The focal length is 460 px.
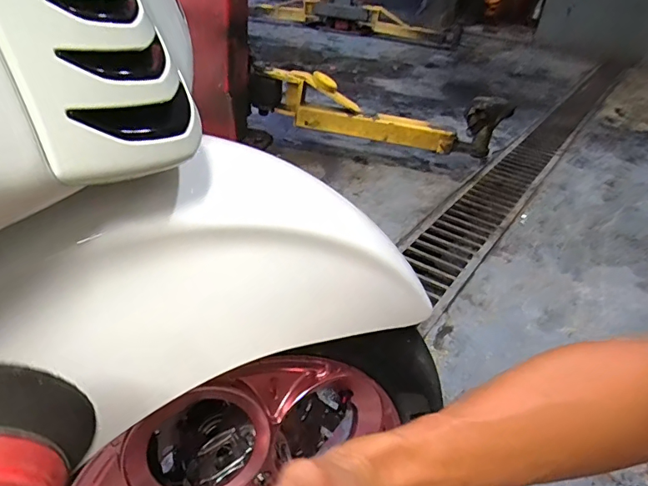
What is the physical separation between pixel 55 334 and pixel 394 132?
1472mm

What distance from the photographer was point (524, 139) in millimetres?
2102

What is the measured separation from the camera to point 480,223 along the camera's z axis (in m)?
1.438

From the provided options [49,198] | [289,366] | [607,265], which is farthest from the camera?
[607,265]

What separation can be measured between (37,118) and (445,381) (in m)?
0.822

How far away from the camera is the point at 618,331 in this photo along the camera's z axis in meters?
1.137

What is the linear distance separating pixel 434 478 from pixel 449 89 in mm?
2562

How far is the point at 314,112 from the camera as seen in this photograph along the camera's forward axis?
1.707 metres

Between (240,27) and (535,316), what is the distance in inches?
47.47

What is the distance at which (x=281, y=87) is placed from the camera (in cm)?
167.5

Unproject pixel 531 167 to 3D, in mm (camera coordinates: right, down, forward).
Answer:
(832, -304, 1861)

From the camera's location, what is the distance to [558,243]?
138.6cm

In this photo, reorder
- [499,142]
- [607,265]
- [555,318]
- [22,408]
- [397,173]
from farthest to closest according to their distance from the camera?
[499,142] → [397,173] → [607,265] → [555,318] → [22,408]

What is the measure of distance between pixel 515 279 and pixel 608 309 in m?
0.221

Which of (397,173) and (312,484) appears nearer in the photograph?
(312,484)

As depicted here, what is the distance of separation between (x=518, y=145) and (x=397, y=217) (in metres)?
0.985

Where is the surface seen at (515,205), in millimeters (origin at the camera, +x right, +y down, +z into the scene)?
(657, -129, 1591)

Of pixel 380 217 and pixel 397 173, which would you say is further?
pixel 397 173

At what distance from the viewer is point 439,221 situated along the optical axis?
1405 mm

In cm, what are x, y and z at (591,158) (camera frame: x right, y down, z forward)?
(115.3, -36.3, 200.2)

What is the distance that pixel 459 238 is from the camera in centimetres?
134.1

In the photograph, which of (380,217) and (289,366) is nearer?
(289,366)

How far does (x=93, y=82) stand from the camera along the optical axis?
209 millimetres
